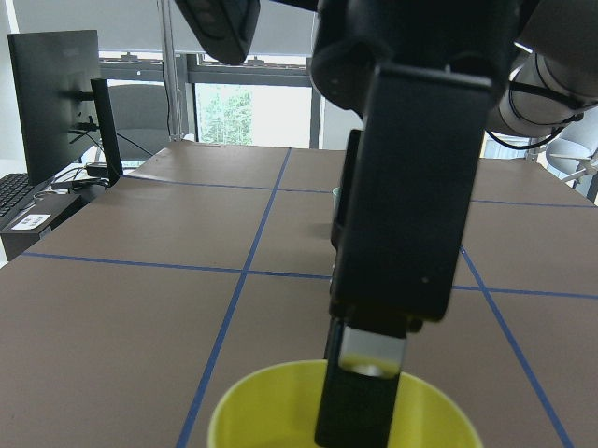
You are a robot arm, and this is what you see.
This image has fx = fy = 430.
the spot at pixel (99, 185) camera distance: 48.1 inches
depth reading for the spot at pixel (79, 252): 30.7 inches
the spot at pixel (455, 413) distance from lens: 6.1 inches
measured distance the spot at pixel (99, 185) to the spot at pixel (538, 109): 44.6 inches
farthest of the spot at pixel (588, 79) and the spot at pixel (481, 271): the spot at pixel (481, 271)
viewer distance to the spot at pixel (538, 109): 16.1 inches
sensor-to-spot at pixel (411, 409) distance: 6.4 inches
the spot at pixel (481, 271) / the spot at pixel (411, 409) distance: 26.5 inches
